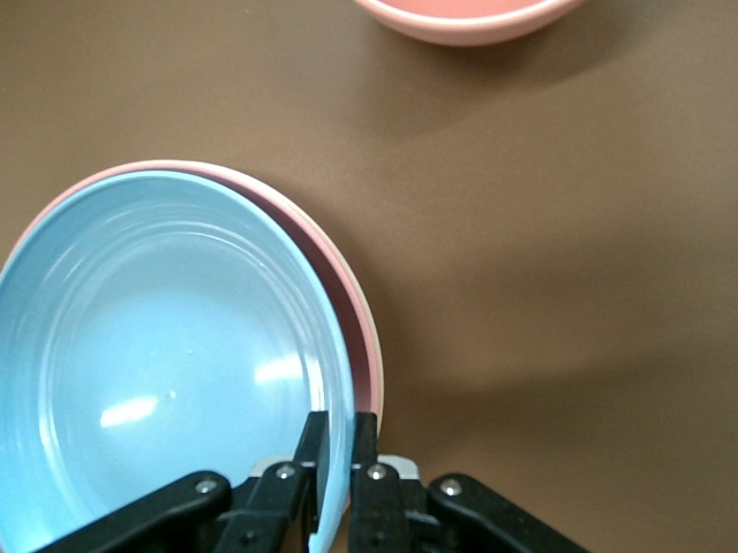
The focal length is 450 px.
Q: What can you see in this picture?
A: Black gripper fingers are at the rim of a light blue dish stacked on a pink one, with another pink dish partly in view at the top of a brown surface.
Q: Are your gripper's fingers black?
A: Yes, they are black.
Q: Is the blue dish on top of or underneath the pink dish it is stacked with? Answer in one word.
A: Top
Q: What's the length of the vector from the blue plate at column 162, row 358 to the point at column 376, row 378? [centimetres] Round it. Format: JSON
A: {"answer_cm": 8}
Q: please estimate depth for the point at column 376, row 378
[centimetres] Round it. Format: JSON
A: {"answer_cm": 16}
